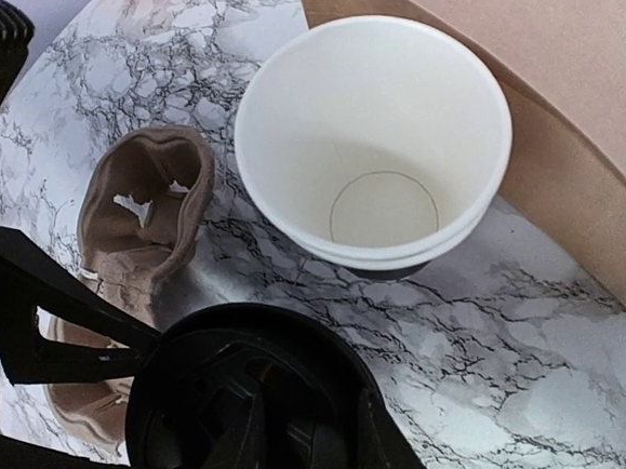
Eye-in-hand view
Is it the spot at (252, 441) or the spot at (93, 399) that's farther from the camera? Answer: The farther one is the spot at (93, 399).
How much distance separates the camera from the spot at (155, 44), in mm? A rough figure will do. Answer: Its depth is about 337 mm.
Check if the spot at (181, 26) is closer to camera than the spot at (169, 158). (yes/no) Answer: No.
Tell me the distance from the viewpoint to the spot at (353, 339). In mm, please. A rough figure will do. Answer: About 212 mm.
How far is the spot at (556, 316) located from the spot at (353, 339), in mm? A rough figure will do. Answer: Estimated: 125 mm.
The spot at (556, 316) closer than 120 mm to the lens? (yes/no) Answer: No.
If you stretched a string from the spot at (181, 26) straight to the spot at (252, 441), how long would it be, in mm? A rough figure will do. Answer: It's about 393 mm.
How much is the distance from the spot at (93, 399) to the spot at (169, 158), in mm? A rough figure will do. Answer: ~179 mm
